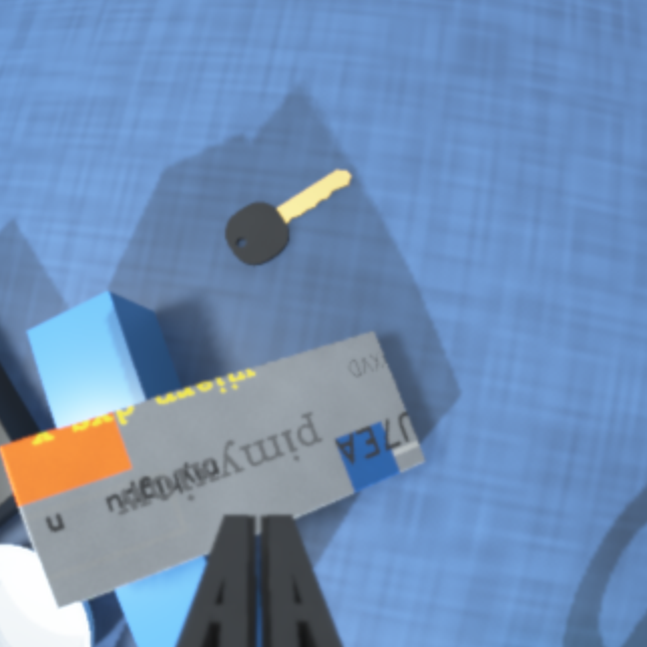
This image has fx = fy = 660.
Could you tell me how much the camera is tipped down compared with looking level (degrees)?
79

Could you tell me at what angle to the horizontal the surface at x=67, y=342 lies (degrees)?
0

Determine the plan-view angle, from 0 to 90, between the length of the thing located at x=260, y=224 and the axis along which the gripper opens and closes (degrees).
31

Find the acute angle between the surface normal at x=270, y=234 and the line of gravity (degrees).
0

